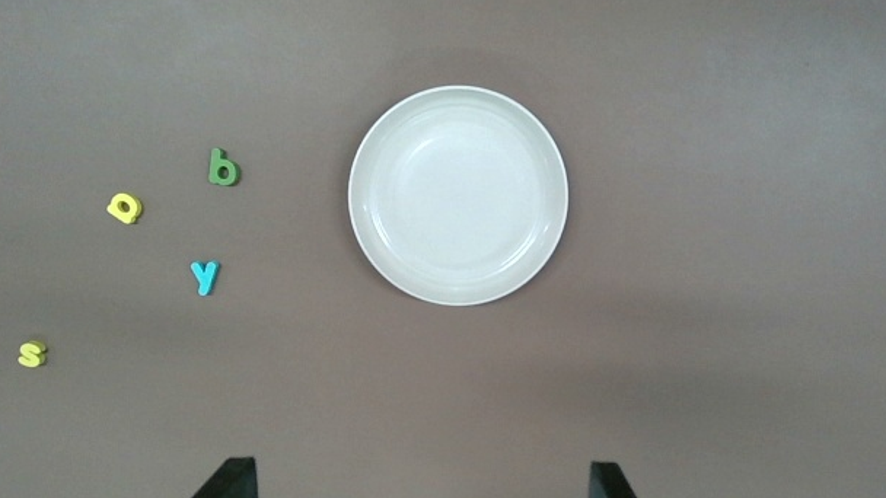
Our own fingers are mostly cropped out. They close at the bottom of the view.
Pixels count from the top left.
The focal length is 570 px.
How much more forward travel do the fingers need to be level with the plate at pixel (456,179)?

Roughly 376 mm

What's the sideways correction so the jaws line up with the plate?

6 mm to the right

